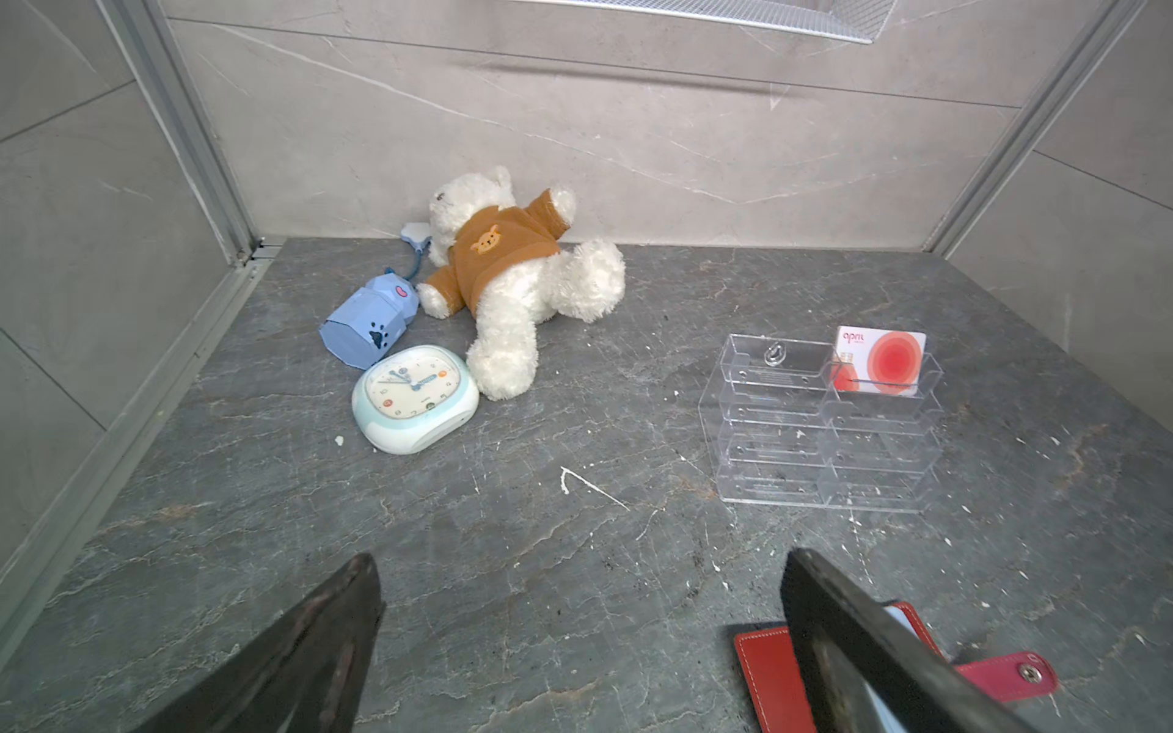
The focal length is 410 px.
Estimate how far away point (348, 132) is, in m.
0.529
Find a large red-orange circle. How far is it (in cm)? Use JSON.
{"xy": [894, 360], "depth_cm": 38.5}
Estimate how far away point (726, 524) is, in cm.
35.5
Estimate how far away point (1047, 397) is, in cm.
51.9
